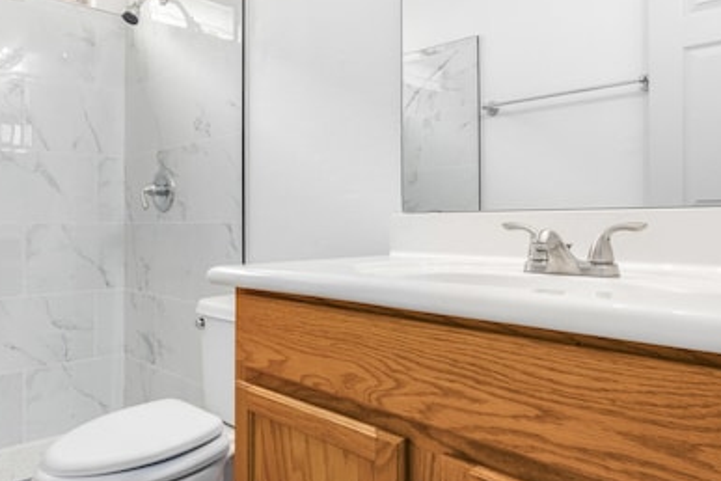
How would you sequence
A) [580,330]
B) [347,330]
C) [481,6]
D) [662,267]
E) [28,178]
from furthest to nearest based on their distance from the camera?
1. [28,178]
2. [481,6]
3. [662,267]
4. [347,330]
5. [580,330]

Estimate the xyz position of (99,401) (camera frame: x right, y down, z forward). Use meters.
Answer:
(-1.07, 0.66, 2.29)

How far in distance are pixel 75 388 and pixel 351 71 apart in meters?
1.67

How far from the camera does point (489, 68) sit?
131 cm

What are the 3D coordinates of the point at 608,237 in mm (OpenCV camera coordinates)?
(392, -6, 1024)

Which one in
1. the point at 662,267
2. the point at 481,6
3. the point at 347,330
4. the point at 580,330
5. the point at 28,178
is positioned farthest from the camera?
the point at 28,178

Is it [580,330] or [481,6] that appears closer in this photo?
[580,330]

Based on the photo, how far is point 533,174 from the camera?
4.08 ft

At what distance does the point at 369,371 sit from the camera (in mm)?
798

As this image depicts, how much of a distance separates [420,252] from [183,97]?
115cm

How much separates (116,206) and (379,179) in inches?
53.8

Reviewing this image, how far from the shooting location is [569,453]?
2.06 feet

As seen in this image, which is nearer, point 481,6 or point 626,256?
point 626,256

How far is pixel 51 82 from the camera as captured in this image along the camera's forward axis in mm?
2095

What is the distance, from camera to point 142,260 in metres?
2.25

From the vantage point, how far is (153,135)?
85.5 inches

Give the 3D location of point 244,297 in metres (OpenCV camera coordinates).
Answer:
(-0.20, 0.10, 0.98)

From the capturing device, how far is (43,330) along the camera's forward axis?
2.12 metres

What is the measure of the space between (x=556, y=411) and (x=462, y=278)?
392 millimetres

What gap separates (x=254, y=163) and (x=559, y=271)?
1.03 meters

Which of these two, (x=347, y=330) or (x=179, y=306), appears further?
(x=179, y=306)

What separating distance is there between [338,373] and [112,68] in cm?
199

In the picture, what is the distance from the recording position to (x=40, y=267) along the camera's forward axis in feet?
6.88
